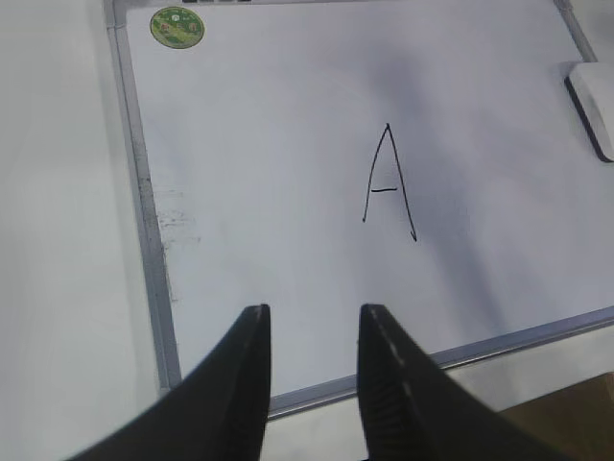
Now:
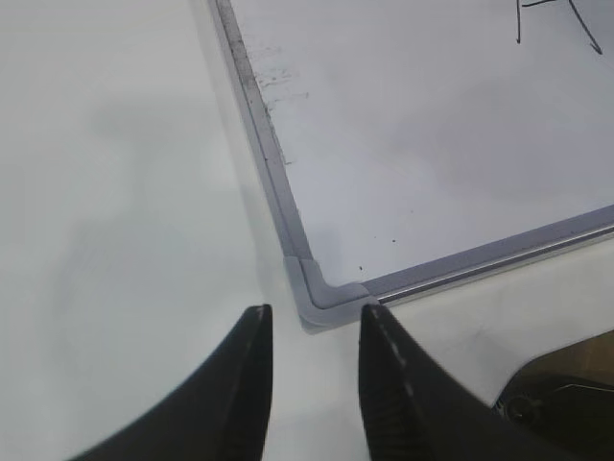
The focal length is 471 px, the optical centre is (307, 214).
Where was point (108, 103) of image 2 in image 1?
[16, 218]
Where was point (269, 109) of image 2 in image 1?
[165, 247]
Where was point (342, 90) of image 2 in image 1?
[228, 240]
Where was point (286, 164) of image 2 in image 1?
[173, 301]
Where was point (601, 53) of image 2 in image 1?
[416, 240]
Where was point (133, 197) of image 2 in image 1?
[31, 316]
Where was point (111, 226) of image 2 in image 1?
[7, 342]
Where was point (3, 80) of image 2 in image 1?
out of view
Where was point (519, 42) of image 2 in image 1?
[364, 221]
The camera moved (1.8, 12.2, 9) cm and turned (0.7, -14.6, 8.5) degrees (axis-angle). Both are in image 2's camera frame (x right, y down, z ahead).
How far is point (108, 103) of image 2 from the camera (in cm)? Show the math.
Match in image 1: (16, 218)
Lens distortion: small
Without the rotation = (16, 218) rotated by (-0.7, 14.6, -8.5) degrees = (165, 253)
Shift in y = 253 - 103 = 150 px
Pixels from centre = 253 - 214 = 39 px
Depth = (focal length * move down - pixels from centre * move ahead) / shift = (471 * 12.2 - 39 * 9) / 150 = (5746.2 - 351) / 150 = 5395.2 / 150 = 36.0 cm
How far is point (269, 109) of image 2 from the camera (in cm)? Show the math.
Match in image 1: (165, 247)
Lens distortion: small
Without the rotation = (165, 247) rotated by (-0.7, 14.6, -8.5) degrees = (295, 262)
Shift in y = 262 - 109 = 153 px
Pixels from centre = 262 - 214 = 48 px
Depth = (focal length * move down - pixels from centre * move ahead) / shift = (471 * 12.2 - 48 * 9) / 153 = (5746.2 - 432) / 153 = 5314.2 / 153 = 34.7 cm
